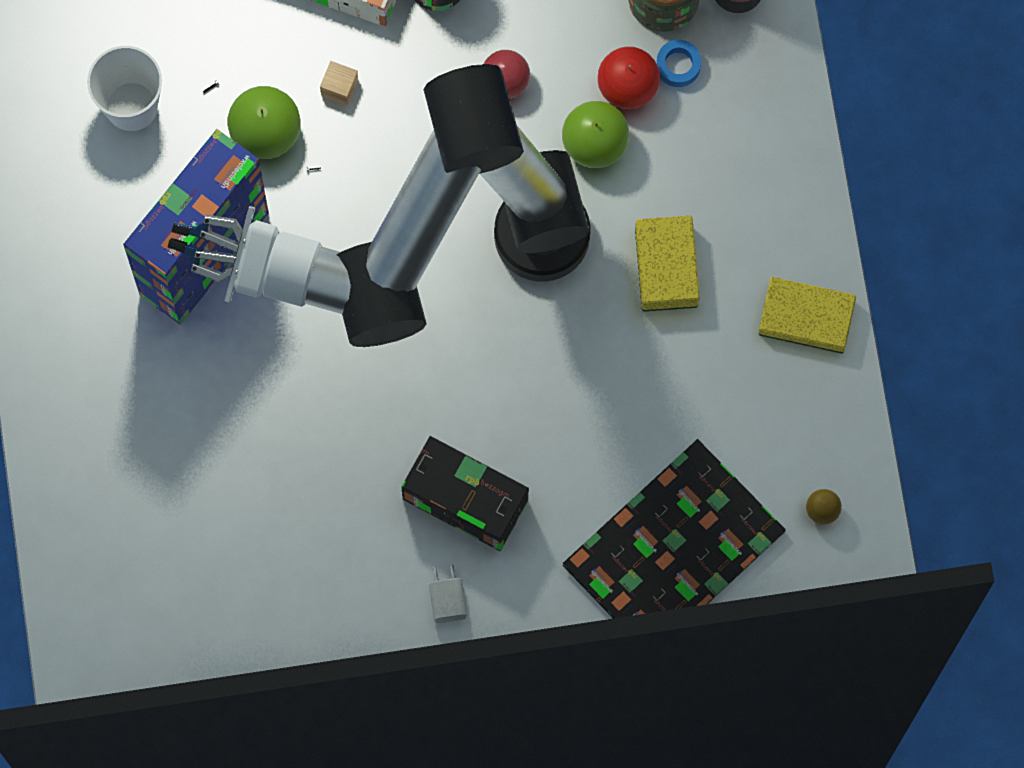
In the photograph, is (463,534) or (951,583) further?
(463,534)

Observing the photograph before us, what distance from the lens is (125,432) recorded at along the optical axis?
4.781m

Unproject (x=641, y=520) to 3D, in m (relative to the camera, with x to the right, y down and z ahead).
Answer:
(0.145, 0.153, 4.744)

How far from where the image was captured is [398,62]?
4886 mm

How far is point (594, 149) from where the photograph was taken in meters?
4.796

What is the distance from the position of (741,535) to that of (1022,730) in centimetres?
105.4

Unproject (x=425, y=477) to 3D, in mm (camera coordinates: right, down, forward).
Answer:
(-96, 103, 4697)

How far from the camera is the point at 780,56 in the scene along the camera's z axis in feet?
16.038

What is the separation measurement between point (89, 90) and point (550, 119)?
52.8cm

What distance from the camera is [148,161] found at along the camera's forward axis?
485.7 cm

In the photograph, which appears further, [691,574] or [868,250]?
[868,250]

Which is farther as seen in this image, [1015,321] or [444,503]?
[1015,321]

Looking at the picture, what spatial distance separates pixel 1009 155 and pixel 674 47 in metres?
1.101

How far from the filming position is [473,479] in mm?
4697

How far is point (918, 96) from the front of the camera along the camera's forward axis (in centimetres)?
586.9

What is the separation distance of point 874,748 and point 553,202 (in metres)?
0.994

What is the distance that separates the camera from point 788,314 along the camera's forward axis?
15.710ft
